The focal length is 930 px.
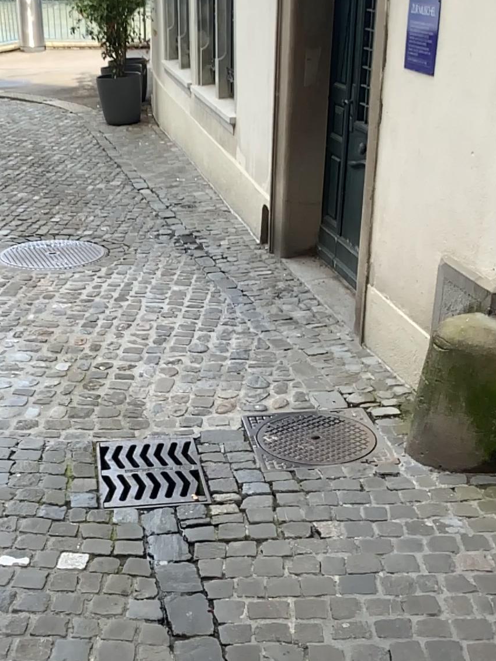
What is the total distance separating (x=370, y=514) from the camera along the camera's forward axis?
3.04 m

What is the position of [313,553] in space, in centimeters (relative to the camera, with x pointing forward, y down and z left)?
(282, 68, -20)

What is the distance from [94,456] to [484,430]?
140 centimetres

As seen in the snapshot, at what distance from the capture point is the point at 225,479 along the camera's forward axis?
10.8 ft

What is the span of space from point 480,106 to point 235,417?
1.50m

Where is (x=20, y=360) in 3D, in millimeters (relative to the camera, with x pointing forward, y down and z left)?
(4280, 139, 1058)

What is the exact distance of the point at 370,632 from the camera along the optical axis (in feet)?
7.97

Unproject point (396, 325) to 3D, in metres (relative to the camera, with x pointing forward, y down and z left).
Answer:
(4.19, -0.02, -0.66)

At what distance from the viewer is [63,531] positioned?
9.57 feet

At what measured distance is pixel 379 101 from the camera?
4059 millimetres

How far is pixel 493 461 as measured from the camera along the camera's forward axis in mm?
3311

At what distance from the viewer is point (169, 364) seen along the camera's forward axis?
430cm

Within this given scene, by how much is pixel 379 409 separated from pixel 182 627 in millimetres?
1655

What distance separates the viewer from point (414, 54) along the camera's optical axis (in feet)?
12.3

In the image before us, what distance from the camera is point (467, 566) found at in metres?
2.70
